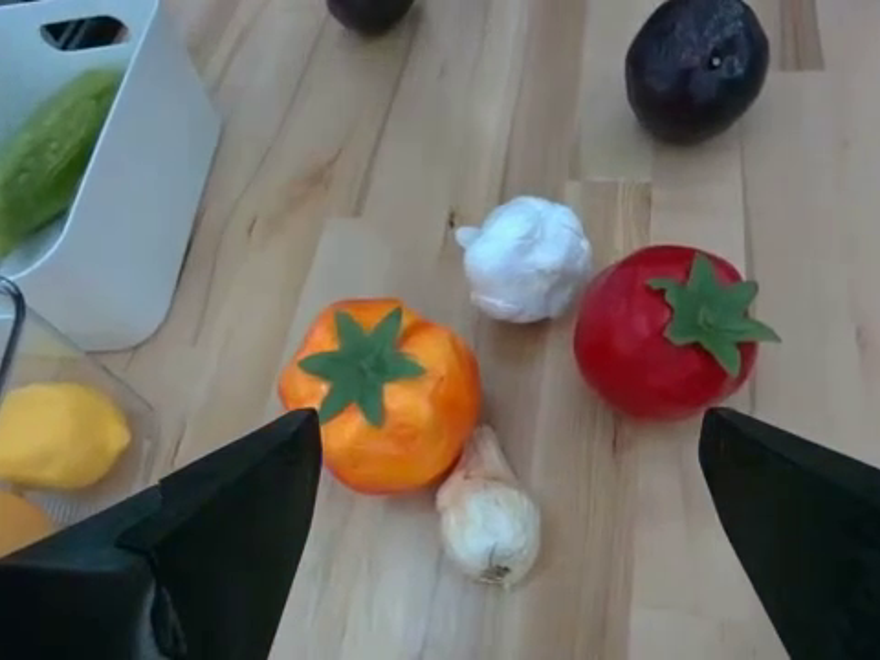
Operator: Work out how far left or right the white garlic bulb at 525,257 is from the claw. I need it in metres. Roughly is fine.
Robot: 0.02 m to the right
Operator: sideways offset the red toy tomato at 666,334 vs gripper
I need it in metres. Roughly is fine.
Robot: 0.06 m to the right
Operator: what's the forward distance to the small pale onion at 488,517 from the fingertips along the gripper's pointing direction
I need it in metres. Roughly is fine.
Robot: 0.08 m
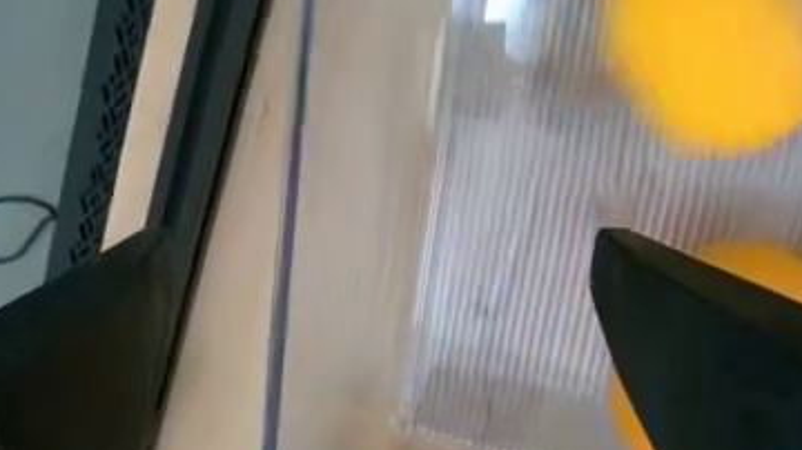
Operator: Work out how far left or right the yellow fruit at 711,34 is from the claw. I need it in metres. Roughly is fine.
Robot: 0.09 m to the right
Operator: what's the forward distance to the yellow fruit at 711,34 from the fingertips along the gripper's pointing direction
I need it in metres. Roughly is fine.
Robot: 0.08 m
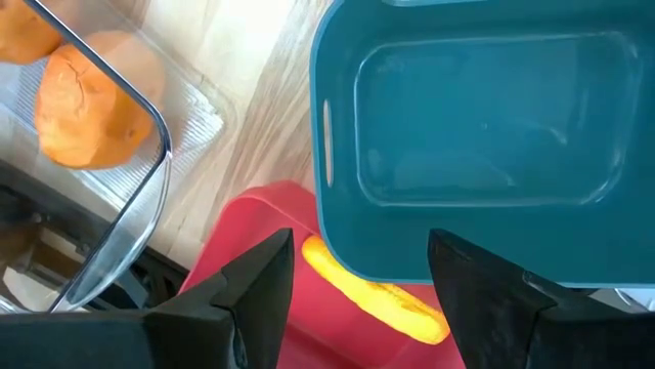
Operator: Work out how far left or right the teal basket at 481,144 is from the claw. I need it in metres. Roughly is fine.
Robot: 0.09 m to the right
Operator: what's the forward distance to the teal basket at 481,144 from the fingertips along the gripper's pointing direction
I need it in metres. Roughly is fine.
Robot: 0.13 m
